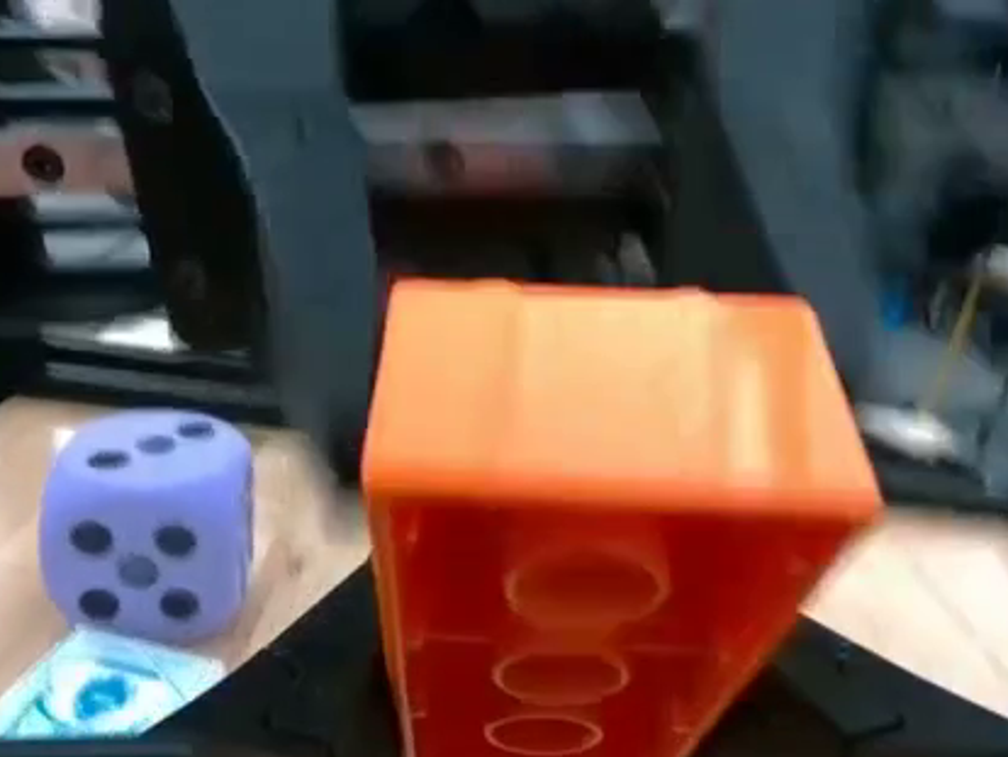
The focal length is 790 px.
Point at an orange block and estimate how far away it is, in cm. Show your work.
Location: (622, 490)
Edges: (373, 532), (838, 551)
Span in pixels = √((838 - 373)² + (551 - 532)²) = 465 px
Actual span ≈ 3.2 cm
Depth = focal length · actual span / span in pixels = 790 · 3.2 / 465 = 5.4 cm
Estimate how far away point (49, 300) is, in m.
0.144
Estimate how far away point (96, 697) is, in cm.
29.4
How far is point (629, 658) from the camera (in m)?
0.069
